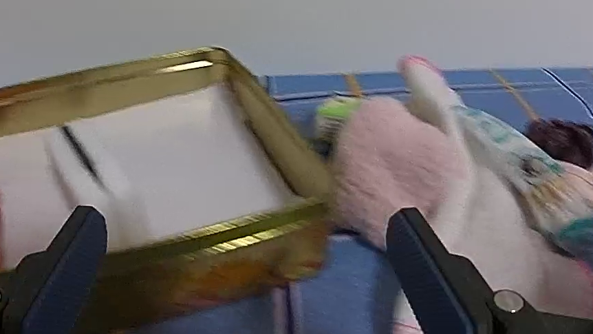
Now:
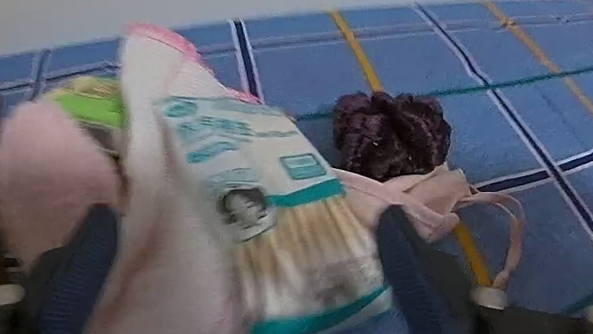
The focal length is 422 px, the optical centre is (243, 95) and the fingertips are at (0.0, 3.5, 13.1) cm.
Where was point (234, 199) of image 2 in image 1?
[534, 161]
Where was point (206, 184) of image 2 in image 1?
[511, 155]
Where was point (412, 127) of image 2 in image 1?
[585, 138]
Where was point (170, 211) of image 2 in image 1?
[481, 174]
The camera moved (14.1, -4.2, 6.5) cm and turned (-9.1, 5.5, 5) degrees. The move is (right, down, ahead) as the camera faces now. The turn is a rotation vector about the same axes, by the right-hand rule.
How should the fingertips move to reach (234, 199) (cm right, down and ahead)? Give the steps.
In image 1: (534, 161)
Lens distortion: too large to triangulate
Estimated depth ~ 14.1 cm
Right of the camera = (x - centre x) * depth / focal length = (234 - 243) * 14.1 / 422 = -0.3 cm
Down from the camera = (y - centre y) * depth / focal length = (199 - 95) * 14.1 / 422 = 3.5 cm
From the fingertips = (right, down, depth) - fingertips = (-0.3, 3.5, 14.1) - (0.0, 3.5, 13.1) = (-0.3, 0.0, 1.0) cm
Between the fingers? maybe
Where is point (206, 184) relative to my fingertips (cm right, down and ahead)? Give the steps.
In image 1: (511, 155)
Lens distortion: too large to triangulate
Estimated depth ~ 14.5 cm
Right of the camera = (x - centre x) * depth / focal length = (206 - 243) * 14.5 / 422 = -1.3 cm
Down from the camera = (y - centre y) * depth / focal length = (184 - 95) * 14.5 / 422 = 3.1 cm
From the fingertips = (right, down, depth) - fingertips = (-1.3, 3.1, 14.5) - (0.0, 3.5, 13.1) = (-1.3, -0.4, 1.4) cm
Between the fingers? no
